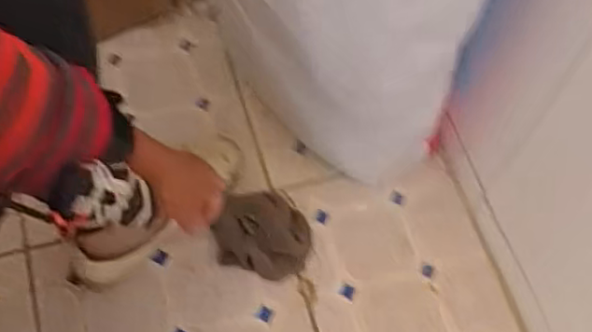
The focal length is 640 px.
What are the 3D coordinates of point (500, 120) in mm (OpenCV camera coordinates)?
(227, -49, 737)

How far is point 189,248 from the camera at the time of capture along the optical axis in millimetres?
751

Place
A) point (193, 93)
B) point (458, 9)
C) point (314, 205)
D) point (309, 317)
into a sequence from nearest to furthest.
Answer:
1. point (458, 9)
2. point (309, 317)
3. point (314, 205)
4. point (193, 93)

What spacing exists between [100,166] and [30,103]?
0.065 m

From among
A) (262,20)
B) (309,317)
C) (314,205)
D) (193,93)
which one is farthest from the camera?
(193,93)

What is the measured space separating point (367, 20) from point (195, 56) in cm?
41.2

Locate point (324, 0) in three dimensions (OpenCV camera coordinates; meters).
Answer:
(0.023, -0.139, 0.564)

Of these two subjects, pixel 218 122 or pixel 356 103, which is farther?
pixel 218 122

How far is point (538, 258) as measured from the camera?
2.380 feet

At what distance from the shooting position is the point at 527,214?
72.9 cm

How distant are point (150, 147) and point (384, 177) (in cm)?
38.4

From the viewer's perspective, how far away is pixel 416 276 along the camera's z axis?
2.518ft

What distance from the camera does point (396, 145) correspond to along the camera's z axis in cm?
75.2

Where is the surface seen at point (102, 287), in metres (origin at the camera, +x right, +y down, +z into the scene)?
(-0.228, 0.143, 0.730)

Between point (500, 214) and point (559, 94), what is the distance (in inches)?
6.78

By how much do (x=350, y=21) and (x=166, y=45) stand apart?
16.85 inches

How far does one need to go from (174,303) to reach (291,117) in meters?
0.267

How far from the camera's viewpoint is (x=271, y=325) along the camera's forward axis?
2.361ft

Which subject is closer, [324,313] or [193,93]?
[324,313]

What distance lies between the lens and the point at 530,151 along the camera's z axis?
70.4 cm

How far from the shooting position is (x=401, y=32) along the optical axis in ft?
1.882

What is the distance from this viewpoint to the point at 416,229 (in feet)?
2.643
